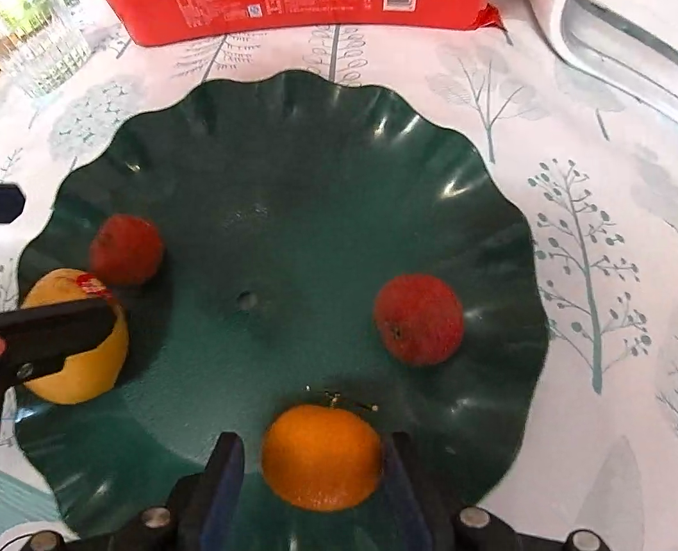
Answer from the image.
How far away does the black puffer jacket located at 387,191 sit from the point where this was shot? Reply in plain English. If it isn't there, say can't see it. can't see it
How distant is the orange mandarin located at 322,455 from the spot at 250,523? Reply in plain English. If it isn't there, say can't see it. It's about 0.052 meters.
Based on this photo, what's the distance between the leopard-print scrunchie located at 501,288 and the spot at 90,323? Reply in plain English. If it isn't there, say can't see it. can't see it
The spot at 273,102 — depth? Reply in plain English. Its depth is about 0.187 meters.
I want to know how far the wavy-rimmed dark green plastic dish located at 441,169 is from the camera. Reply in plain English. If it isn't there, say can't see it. The camera is 0.169 meters from the wavy-rimmed dark green plastic dish located at 441,169.
